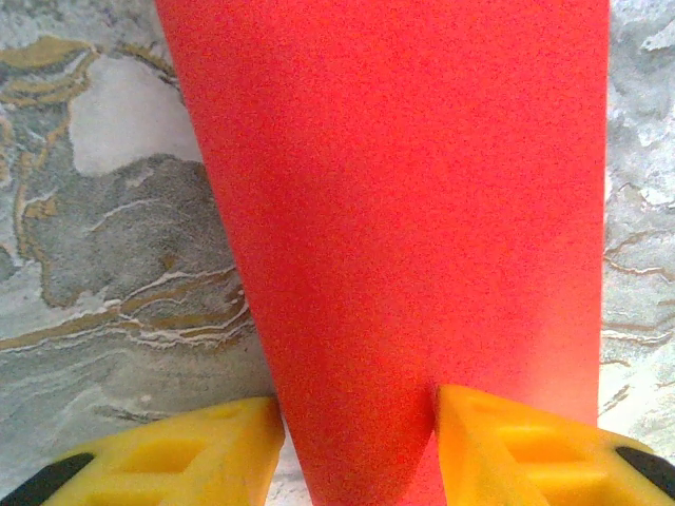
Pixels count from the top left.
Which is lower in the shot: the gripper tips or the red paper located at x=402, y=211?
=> the gripper tips
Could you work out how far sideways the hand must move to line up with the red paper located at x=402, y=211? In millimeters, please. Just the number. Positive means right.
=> 10
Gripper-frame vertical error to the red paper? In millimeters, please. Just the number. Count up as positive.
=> 44
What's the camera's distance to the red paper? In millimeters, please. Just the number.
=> 82
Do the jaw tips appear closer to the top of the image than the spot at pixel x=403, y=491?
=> yes
